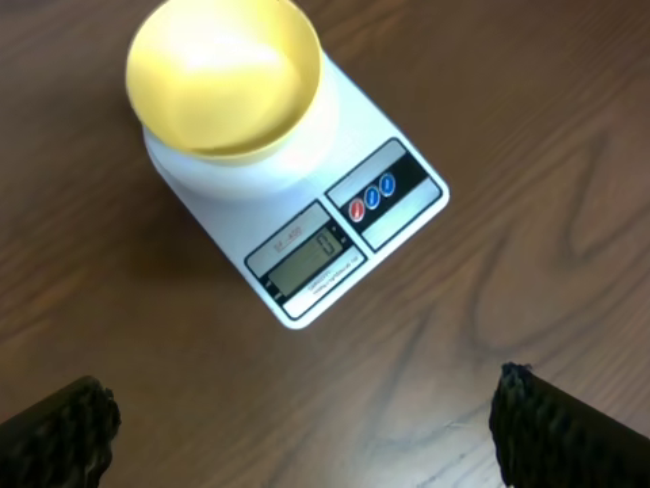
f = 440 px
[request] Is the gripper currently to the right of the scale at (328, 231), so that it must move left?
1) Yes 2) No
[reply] 2
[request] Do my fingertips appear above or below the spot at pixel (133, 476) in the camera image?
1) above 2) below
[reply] 1
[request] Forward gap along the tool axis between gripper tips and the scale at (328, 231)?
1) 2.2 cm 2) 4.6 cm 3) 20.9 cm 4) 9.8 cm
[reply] 3
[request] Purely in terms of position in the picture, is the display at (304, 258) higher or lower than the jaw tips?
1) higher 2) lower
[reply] 1
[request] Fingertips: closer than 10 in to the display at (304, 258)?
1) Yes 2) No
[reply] 1
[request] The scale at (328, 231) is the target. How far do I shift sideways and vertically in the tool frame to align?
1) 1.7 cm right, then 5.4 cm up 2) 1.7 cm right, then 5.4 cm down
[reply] 2
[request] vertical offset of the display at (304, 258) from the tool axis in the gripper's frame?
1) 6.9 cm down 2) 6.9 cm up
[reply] 1
